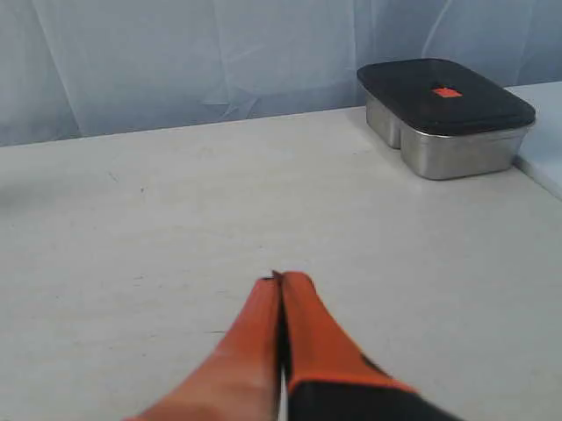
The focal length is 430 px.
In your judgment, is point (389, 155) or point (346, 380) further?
point (389, 155)

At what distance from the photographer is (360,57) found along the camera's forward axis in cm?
72.2

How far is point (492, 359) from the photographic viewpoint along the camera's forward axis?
1.063 ft

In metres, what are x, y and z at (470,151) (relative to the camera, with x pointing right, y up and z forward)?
(0.221, 0.047, 0.506)

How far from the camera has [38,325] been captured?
1.175ft

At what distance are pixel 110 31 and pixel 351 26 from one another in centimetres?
36.8

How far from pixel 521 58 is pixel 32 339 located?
0.83m

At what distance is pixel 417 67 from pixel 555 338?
0.43 m

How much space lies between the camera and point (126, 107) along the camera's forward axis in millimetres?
708

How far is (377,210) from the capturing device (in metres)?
0.48

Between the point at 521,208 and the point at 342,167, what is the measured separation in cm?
20.7

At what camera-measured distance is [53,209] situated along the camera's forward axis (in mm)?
496

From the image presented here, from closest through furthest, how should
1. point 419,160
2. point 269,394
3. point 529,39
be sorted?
point 269,394
point 419,160
point 529,39

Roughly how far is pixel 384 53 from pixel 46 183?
1.787 feet

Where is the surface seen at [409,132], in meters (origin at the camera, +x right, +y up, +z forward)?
(0.154, 0.071, 0.515)

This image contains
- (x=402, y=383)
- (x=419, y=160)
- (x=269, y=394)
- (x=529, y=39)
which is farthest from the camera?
(x=529, y=39)

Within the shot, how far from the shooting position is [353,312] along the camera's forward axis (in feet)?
1.19

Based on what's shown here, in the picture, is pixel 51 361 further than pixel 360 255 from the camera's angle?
No

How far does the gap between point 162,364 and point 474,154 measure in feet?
1.33

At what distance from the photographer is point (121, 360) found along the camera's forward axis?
32.9 cm

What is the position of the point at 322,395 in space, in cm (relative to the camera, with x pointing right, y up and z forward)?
(0.6, -3.1, 6.5)

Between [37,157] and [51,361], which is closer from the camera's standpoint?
[51,361]

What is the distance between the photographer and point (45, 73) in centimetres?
66.2
